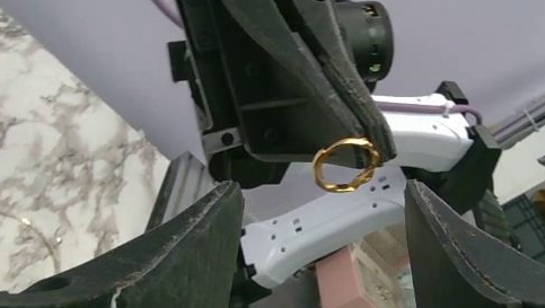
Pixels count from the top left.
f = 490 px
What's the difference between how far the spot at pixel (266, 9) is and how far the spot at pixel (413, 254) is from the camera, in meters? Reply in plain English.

0.065 m, approximately.

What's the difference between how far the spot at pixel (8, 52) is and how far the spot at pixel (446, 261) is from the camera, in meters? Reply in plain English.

0.573 m, approximately.

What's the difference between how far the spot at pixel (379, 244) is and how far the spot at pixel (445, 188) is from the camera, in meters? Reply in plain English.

0.625 m, approximately.

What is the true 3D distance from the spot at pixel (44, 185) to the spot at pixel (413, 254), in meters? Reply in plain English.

~0.547 m

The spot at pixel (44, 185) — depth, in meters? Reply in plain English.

Approximately 0.591 m.

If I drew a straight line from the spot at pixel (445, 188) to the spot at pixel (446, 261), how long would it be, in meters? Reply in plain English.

They're about 0.400 m apart.

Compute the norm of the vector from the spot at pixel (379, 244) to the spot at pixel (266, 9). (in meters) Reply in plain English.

Looks like 0.964 m.

